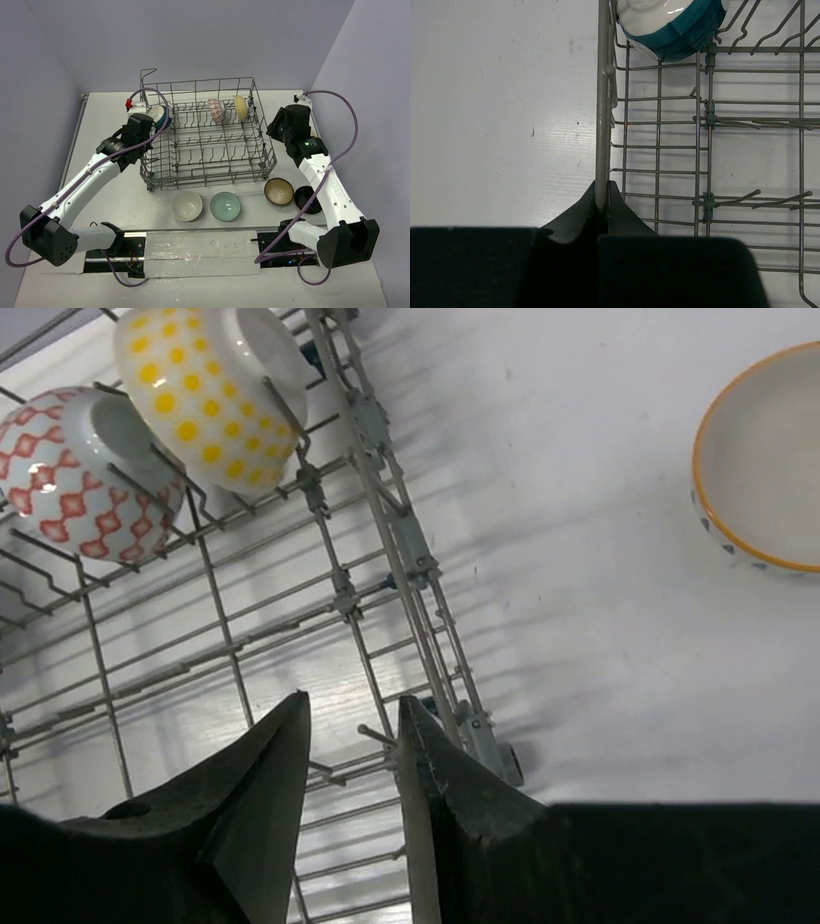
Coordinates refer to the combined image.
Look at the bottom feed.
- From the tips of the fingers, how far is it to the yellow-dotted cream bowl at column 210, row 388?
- 21.2cm
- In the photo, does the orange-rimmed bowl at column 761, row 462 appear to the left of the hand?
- no
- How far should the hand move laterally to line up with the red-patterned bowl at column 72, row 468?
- left by 16.7cm
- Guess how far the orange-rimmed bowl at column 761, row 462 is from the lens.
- 30.8cm
